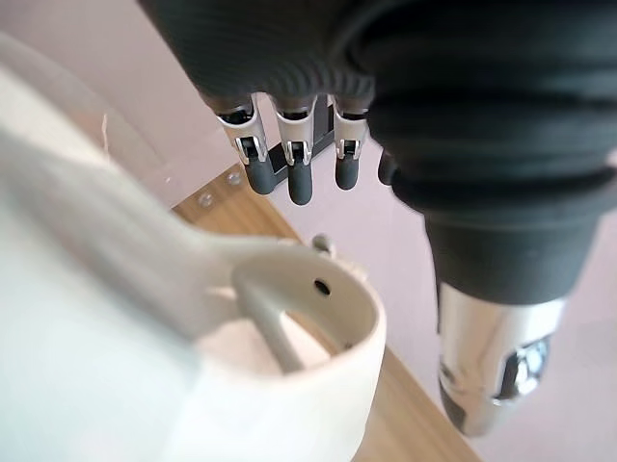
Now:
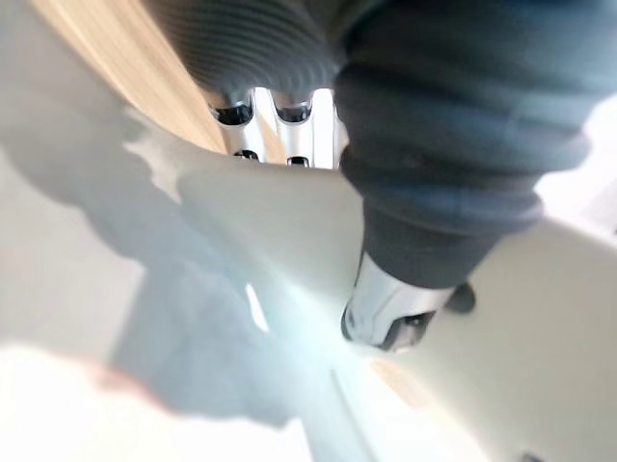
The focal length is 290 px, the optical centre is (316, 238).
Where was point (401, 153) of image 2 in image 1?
on the gripper
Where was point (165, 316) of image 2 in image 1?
out of view
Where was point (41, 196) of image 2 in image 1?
out of view
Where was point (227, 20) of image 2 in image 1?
on the gripper
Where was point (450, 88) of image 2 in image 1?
on the gripper
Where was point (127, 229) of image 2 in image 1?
out of view
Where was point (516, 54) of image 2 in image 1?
on the gripper
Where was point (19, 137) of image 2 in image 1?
out of view
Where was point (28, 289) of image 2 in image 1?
out of view
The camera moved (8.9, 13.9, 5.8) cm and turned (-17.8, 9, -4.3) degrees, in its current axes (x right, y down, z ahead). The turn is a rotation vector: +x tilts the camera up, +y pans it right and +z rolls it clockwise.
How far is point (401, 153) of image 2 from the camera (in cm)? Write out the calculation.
Same point in image 1: it moves with the camera, so can't triangulate
Depth by eye: about 5.8 cm
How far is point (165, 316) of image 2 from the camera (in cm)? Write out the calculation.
Same point in image 1: out of view, so can't triangulate
Depth by eye: about 11.5 cm
